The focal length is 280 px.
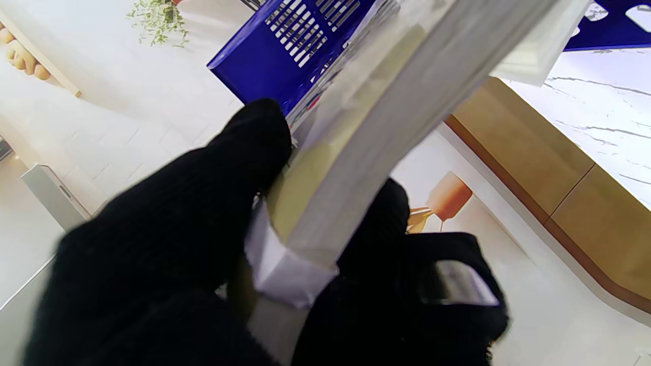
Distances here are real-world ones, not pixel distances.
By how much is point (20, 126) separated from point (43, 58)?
0.553ft

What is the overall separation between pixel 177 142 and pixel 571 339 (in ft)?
3.087

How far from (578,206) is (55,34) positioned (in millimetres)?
1252

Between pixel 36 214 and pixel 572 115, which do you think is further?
pixel 36 214

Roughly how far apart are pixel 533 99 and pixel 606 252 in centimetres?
44.9

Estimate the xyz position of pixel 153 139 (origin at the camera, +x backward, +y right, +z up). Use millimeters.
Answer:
(-602, -350, 116)

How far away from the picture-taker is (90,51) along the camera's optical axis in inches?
24.94

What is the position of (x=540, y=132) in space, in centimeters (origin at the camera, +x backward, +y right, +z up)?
(-58.9, 48.5, 12.7)

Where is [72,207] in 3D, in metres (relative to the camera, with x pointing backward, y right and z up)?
(-0.595, -0.524, -0.032)

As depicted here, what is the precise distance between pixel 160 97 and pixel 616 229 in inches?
40.53

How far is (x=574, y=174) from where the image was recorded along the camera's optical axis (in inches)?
23.23

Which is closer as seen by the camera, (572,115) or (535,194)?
(572,115)

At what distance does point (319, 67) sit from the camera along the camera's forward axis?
318mm

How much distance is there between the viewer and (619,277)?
1.926 feet

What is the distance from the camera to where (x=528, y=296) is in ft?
1.907

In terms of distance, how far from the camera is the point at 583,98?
1.140 feet

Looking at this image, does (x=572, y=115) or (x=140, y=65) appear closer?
(x=572, y=115)

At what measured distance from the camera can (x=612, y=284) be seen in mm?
589

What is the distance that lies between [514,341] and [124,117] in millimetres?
964

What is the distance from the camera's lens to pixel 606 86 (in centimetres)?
31.6

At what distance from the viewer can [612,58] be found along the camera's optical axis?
0.949 ft
